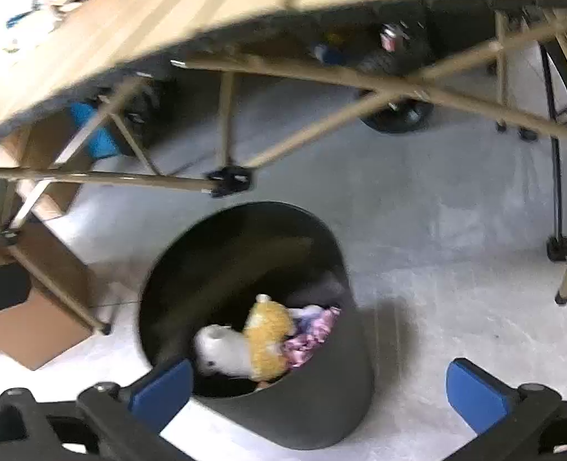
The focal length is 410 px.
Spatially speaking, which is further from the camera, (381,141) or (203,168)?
(203,168)

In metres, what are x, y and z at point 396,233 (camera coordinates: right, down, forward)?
(0.196, 0.005, 0.707)

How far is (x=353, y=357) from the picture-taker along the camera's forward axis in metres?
0.40

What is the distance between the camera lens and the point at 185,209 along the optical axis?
93.0 centimetres

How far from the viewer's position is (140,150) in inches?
37.67

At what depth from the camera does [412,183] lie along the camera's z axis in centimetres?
77.0

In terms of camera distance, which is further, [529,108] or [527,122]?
[529,108]

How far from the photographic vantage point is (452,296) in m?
0.60

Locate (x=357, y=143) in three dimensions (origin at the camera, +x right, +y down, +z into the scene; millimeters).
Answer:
(161, -194, 890)

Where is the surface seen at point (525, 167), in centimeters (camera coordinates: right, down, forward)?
(47.4, -13.5, 71.2)

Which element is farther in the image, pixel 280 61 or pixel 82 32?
pixel 82 32

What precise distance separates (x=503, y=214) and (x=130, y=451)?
0.73 meters

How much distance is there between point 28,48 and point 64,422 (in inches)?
27.78

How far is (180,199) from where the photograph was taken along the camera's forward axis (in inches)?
37.80

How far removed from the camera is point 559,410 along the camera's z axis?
0.223 ft

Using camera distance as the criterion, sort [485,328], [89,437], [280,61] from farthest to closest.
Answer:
[485,328]
[280,61]
[89,437]

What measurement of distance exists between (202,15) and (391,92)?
16.0 cm

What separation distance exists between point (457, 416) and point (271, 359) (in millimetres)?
264

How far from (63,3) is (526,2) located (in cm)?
93.8

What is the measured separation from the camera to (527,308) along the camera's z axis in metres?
0.54

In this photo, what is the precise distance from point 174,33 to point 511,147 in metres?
0.75

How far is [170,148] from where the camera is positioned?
1.12 meters

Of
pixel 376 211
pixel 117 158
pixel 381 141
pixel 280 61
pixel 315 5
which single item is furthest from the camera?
pixel 117 158
